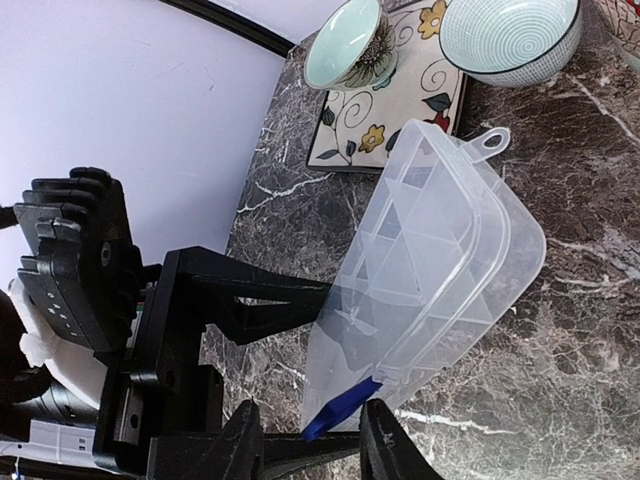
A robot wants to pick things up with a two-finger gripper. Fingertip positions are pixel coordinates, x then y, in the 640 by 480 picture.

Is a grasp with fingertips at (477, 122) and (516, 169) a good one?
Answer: Yes

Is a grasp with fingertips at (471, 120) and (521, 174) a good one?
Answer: Yes

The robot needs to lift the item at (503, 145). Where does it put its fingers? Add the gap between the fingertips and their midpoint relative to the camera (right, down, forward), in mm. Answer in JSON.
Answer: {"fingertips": [[491, 121], [499, 173]], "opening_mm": 45, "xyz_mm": [135, -69, 219]}

